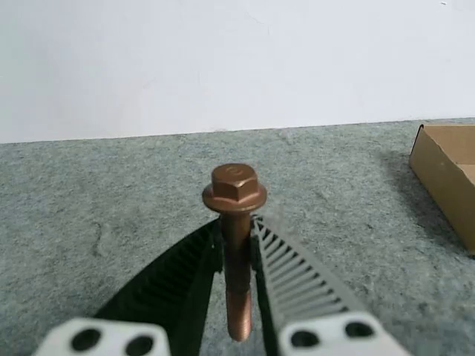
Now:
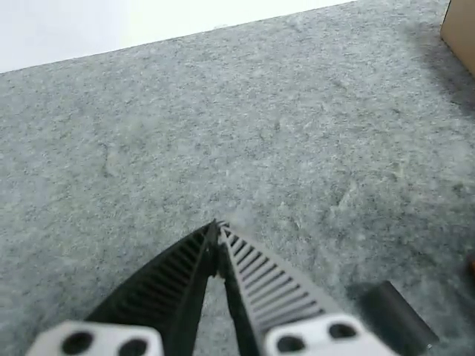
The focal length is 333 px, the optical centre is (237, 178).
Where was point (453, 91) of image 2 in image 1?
[419, 215]
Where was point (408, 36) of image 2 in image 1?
[382, 161]
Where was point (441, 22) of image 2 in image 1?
[409, 153]
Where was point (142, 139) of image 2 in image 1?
[135, 223]
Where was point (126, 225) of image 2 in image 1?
hidden
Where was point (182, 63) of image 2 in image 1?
[183, 157]
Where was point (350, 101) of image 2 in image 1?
[329, 212]
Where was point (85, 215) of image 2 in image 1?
[67, 293]
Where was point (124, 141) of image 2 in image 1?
[118, 222]
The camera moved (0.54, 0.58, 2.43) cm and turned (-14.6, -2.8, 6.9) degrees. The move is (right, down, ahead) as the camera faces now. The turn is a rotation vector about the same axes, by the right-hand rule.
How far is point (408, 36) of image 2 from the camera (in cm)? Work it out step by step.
Match in image 1: (382, 161)
Lens distortion: small
With the camera's turn undone = (382, 161) rotated by (14.6, 2.8, -6.9) degrees = (402, 51)
Parallax in y = 51 − 36 = 15 px
Pixels from centre = 51 − 178 = -127 px
Depth = (focal length × move down − pixels from centre × move ahead) ÷ parallax = (333 × 0.58 − (-127) × 2.43) ÷ 15 = (193.14 − (-308.61)) ÷ 15 = 501.75 ÷ 15 = 33.5 cm
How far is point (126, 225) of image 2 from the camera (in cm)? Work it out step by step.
Match in image 1: hidden, so can't triangulate
Estimated depth ≈ 23.4 cm
